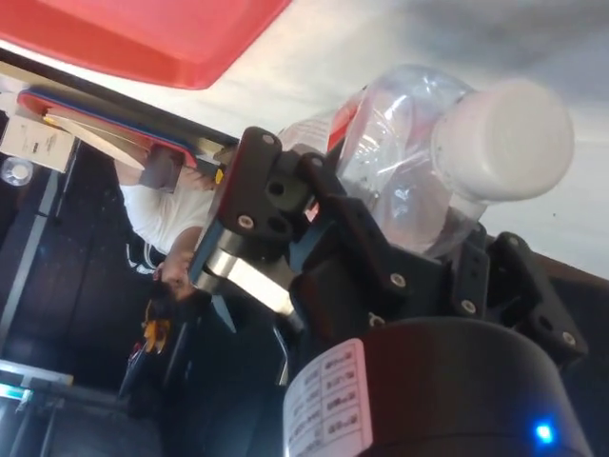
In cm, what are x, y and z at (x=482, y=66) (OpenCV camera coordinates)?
(8.3, -8.1, 27.5)

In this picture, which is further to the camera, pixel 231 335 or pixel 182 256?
pixel 231 335

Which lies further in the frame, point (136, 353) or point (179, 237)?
point (136, 353)

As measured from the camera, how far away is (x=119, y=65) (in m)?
0.411

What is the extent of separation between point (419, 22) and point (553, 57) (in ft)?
0.191

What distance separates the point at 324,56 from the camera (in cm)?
32.9

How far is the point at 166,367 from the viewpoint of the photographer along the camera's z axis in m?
4.173

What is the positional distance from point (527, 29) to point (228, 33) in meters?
0.169

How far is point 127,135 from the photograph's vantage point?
1185 mm

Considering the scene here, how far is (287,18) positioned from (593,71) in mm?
144

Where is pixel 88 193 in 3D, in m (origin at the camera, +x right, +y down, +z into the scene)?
(-1.328, -0.273, 3.543)

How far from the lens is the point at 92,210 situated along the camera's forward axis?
3.572 meters

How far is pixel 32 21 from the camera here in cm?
38.9

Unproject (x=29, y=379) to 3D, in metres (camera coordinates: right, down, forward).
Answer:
(-1.709, 0.871, 3.614)

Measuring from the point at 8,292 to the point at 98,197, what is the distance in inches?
32.20

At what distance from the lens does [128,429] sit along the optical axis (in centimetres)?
379.4

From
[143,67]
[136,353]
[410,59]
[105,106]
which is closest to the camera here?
[410,59]

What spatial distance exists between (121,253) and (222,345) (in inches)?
33.81

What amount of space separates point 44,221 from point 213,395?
1.483m

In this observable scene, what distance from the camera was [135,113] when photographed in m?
1.173

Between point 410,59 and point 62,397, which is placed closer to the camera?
point 410,59

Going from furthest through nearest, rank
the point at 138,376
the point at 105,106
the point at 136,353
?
1. the point at 138,376
2. the point at 136,353
3. the point at 105,106

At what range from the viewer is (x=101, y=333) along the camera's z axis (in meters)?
3.766
